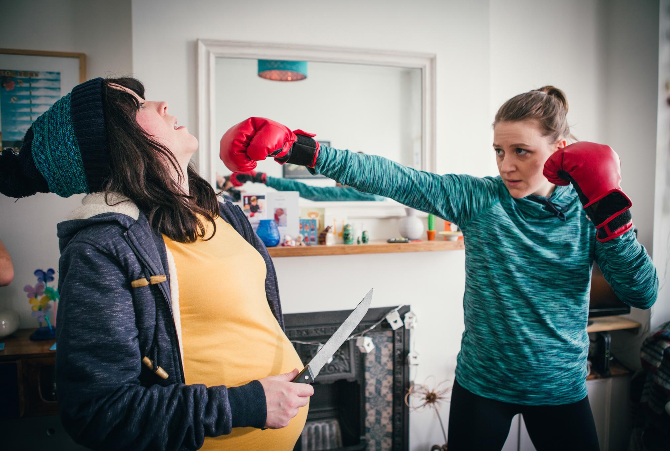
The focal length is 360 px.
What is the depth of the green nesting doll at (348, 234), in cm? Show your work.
Opposite edges: (348, 223), (348, 244)
Physical size ≈ 10.3 cm
Apparent size = 244 - 223 = 21 px
Depth = focal length × physical size / apparent size = 360 × 10.3 / 21 = 176.6 cm
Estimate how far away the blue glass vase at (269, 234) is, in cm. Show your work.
Opposite edges: (268, 219), (268, 246)
Physical size ≈ 12.4 cm
Apparent size = 246 - 219 = 27 px
Depth = focal length × physical size / apparent size = 360 × 12.4 / 27 = 165.3 cm
